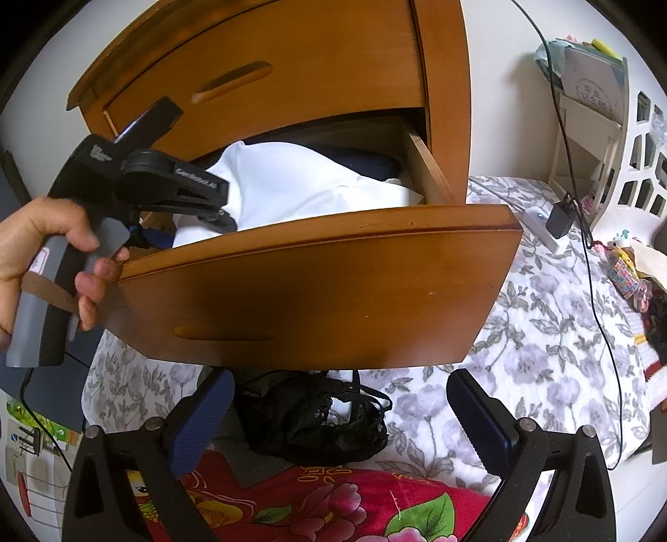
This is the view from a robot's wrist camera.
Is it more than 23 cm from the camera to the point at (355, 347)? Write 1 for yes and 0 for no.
0

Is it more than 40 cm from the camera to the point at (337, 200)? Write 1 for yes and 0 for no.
0

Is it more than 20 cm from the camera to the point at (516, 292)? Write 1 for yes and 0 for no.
1

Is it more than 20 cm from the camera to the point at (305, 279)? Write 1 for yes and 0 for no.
0

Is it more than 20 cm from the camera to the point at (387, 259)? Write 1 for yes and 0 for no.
0

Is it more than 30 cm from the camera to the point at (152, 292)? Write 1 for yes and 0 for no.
0

